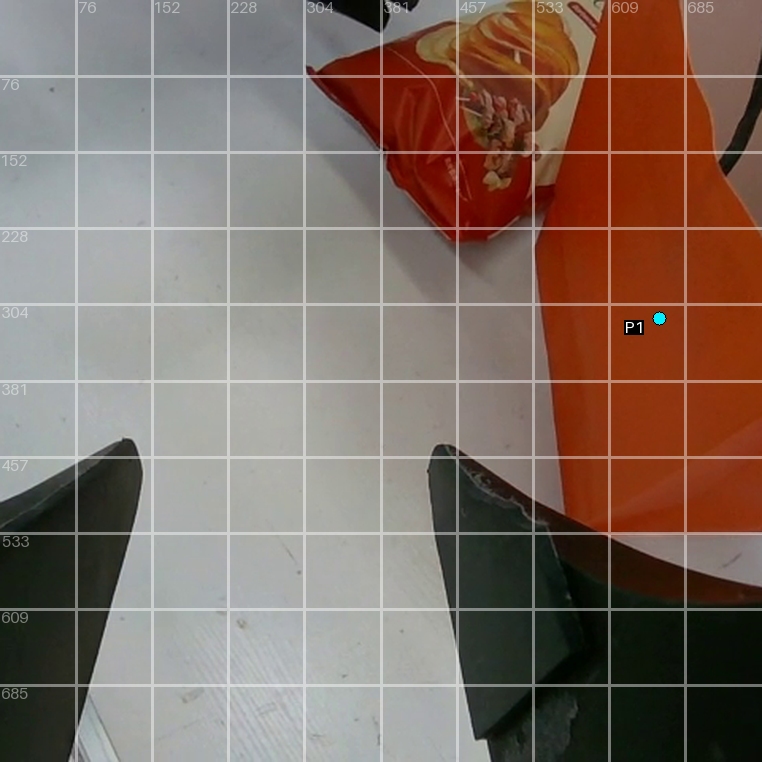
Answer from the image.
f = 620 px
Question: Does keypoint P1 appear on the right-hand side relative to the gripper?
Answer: yes

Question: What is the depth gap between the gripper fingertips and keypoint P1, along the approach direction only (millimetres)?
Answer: 81 millimeters

